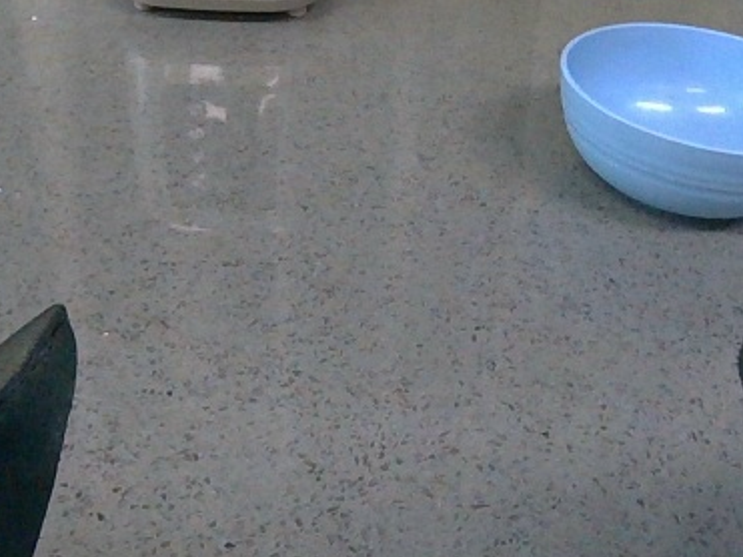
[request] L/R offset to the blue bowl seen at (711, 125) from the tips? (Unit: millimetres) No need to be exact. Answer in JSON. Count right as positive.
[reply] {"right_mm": 198}
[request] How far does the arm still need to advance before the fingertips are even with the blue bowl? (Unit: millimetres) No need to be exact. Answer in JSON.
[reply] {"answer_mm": 301}
